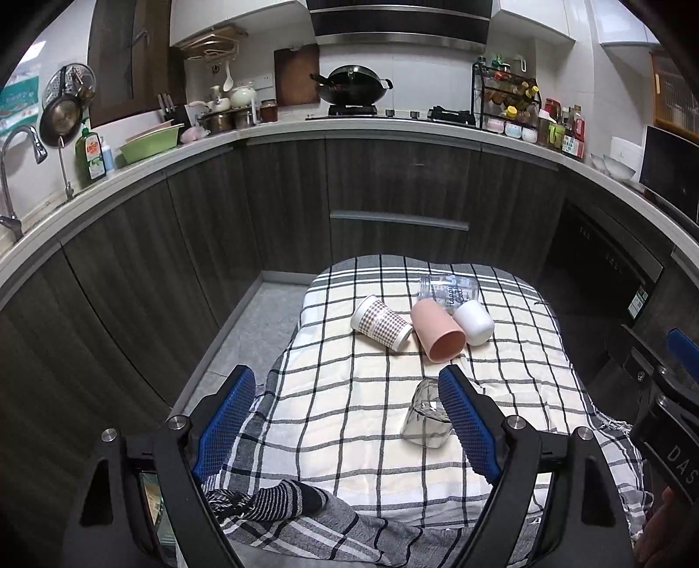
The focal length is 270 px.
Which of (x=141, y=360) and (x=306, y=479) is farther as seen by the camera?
(x=141, y=360)

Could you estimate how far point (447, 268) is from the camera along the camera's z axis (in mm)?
655

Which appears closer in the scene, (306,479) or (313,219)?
(306,479)

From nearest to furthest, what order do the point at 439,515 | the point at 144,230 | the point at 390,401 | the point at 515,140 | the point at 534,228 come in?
1. the point at 439,515
2. the point at 390,401
3. the point at 144,230
4. the point at 515,140
5. the point at 534,228

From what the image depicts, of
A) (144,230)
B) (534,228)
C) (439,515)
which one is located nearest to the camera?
(439,515)

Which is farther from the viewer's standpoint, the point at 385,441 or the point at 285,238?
the point at 285,238

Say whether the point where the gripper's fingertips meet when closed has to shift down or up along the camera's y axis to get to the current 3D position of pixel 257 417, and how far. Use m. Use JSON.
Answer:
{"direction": "down", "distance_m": 0.125}

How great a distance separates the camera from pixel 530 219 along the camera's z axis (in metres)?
0.90

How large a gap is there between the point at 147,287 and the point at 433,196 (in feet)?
3.42

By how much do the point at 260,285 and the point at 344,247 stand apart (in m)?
0.52

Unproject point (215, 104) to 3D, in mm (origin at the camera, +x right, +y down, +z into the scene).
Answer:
(-760, -1118, 1124)

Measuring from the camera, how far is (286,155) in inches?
37.70

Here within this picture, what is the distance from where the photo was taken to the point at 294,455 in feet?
0.99

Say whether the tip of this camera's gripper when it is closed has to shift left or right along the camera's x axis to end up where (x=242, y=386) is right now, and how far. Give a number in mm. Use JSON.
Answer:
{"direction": "left", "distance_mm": 42}

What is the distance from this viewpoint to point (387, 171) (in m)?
0.94

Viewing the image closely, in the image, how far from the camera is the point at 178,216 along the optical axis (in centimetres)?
71.1

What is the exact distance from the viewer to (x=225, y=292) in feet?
3.44

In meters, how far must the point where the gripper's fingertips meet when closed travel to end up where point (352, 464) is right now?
0.26

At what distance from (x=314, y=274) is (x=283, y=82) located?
115.8 centimetres

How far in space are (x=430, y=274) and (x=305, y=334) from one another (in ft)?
1.13

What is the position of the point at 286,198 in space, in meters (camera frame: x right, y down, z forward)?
(-0.257, -0.424, 1.084)

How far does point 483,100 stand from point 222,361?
1790mm

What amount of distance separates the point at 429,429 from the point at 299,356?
254 mm

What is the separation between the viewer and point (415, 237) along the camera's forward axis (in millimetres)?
1087

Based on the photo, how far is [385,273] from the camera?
645 mm

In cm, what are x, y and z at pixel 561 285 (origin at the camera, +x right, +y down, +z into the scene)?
(86.5, -4.3, 82.3)

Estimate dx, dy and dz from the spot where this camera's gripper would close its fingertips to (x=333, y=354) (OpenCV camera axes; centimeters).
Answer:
(-2.1, 6.5, 32.6)
